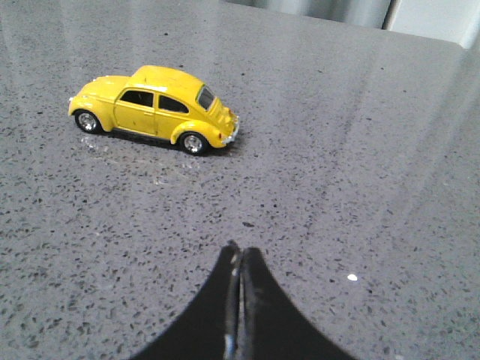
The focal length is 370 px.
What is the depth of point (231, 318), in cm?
7.5
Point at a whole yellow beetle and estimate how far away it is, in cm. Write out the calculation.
Pixel: (154, 109)
Endpoints: (79, 90), (239, 123)
Size in the image = √((239 - 79)² + (123 - 90)²) = 163 px
Actual size ≈ 10.5 cm
Distance from the camera = focal length × actual size / size in the image = 370 × 10.5 / 163 = 23.8 cm
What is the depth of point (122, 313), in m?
0.146
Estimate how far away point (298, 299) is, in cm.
16.2
